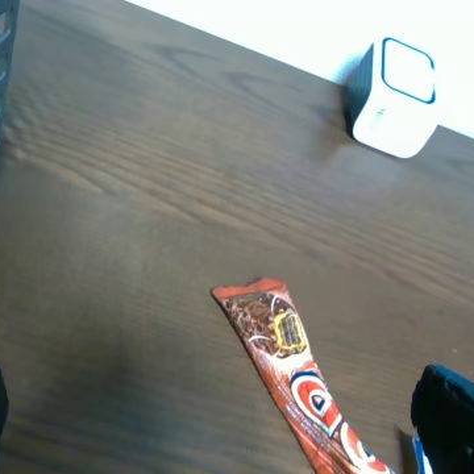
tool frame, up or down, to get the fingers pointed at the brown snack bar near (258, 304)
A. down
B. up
A

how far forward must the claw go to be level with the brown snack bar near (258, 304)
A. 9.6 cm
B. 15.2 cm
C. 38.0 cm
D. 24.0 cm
B

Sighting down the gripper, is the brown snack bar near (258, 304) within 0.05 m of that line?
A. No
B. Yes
A

